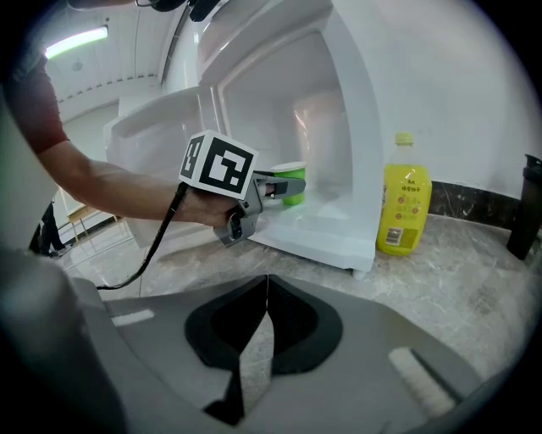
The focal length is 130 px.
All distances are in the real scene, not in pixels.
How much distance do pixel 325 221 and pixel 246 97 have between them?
31.9cm

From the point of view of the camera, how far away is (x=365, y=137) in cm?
10.8

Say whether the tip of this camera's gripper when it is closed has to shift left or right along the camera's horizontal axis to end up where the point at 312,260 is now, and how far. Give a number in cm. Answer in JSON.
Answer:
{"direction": "right", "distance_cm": 8.1}

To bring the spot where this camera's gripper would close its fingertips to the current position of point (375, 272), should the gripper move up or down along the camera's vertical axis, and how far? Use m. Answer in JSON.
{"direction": "down", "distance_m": 0.032}

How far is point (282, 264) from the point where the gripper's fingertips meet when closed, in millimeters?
113

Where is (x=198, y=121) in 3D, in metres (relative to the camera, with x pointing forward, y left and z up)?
(0.231, 0.155, 0.207)

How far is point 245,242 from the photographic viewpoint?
297 mm

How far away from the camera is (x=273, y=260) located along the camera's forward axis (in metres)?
0.22

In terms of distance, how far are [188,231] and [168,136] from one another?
0.23 metres

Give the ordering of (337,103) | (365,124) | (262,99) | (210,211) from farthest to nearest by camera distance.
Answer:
(262,99), (337,103), (210,211), (365,124)

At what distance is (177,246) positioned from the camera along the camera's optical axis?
0.31 metres

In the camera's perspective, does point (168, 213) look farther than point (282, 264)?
No

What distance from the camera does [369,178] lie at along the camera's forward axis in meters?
0.12

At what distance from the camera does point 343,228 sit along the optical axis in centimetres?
16.8

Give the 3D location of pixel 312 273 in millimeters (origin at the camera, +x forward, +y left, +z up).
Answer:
(177, -68, -90)

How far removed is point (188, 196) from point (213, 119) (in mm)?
199

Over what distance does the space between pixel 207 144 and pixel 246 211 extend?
0.287 ft

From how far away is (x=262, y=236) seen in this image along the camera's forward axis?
23.4cm

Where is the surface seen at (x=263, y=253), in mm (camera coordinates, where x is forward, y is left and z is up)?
(245, 7, -79)

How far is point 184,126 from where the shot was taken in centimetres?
23.3

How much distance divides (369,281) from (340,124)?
0.981 ft

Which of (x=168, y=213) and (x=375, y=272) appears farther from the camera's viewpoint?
(x=375, y=272)

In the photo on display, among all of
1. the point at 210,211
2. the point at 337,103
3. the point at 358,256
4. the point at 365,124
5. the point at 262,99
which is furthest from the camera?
the point at 262,99

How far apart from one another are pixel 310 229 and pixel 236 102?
1.008 ft

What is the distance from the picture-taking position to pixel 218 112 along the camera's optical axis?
0.22 m

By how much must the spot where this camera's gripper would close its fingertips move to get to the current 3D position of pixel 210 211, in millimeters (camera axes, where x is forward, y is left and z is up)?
(56, 69, 56)
